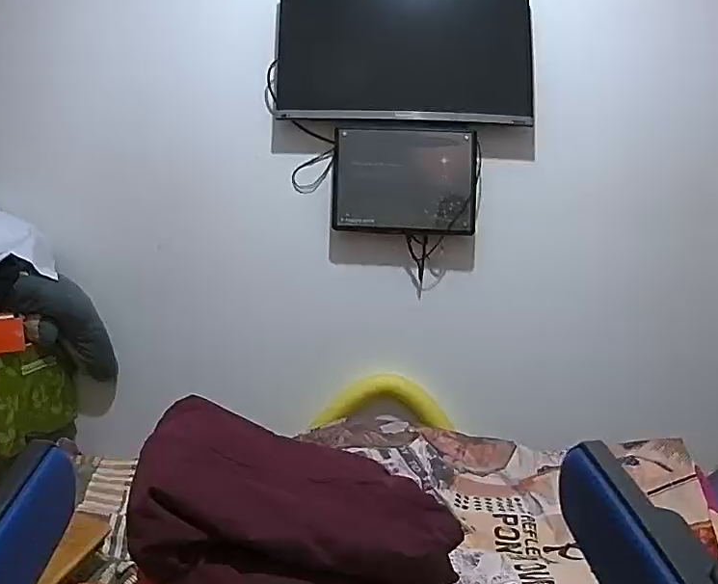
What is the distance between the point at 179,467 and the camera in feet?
1.470

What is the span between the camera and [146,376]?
5.818 feet

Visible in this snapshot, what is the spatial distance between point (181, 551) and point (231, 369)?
4.566 feet

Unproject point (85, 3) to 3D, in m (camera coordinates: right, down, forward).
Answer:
(-0.902, -0.969, 1.659)

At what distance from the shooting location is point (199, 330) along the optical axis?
5.731 feet

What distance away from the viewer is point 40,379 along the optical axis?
1548 millimetres

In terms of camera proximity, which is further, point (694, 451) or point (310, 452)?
point (694, 451)

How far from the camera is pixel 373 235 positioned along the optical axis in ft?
5.521

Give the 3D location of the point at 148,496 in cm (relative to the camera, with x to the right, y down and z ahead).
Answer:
(-15.3, 15.2, 40.0)

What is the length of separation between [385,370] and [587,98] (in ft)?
3.299

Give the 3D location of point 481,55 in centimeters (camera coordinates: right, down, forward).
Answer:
(35.0, -65.8, 154.2)

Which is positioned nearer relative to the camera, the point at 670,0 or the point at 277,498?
the point at 277,498

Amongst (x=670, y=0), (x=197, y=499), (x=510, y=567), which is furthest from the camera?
(x=670, y=0)

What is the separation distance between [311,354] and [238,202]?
494 millimetres

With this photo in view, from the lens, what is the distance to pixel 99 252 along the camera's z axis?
5.695 feet

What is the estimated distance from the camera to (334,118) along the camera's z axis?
5.200ft

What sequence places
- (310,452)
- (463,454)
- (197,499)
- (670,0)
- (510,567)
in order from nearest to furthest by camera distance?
(197,499) < (310,452) < (510,567) < (463,454) < (670,0)

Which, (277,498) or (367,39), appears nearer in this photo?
(277,498)

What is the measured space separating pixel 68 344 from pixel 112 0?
1.122 metres

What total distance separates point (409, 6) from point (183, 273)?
103.0 centimetres

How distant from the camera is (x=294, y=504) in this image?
1.485 ft

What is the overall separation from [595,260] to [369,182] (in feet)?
2.292

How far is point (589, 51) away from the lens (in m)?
1.577
